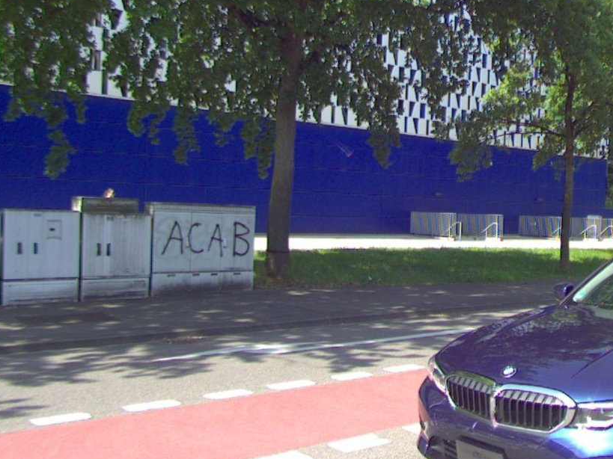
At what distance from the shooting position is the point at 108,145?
28.1 meters

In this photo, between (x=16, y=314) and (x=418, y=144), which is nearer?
(x=16, y=314)

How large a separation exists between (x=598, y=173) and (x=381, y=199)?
17290 millimetres

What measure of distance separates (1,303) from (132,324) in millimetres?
2828

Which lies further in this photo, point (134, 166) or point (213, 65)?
point (134, 166)

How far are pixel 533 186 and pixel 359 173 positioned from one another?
1234cm

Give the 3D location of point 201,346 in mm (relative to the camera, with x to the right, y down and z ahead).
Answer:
(-1274, 1411, 9585)

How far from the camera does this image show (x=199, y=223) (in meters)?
14.0

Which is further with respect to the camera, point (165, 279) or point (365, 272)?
point (365, 272)

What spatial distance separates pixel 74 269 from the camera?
42.2ft

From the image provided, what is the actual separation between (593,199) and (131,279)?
3709 centimetres

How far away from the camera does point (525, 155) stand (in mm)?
40422

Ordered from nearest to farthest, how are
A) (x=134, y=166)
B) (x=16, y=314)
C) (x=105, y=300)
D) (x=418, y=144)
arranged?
1. (x=16, y=314)
2. (x=105, y=300)
3. (x=134, y=166)
4. (x=418, y=144)

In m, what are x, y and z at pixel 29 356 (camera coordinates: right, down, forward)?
(-3.15, 1.41, 9.10)

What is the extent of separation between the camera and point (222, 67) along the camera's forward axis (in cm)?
1920

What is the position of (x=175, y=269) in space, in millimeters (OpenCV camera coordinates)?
(-2297, 693, 13809)

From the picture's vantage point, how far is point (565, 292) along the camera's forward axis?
5191mm

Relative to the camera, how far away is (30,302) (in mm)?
12541

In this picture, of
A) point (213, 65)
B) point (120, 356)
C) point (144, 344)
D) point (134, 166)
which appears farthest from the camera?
point (134, 166)

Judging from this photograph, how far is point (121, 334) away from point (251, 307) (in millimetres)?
2853

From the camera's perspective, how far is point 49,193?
2708 cm

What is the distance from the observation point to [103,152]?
28020 millimetres

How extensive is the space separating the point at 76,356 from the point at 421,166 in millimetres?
28912
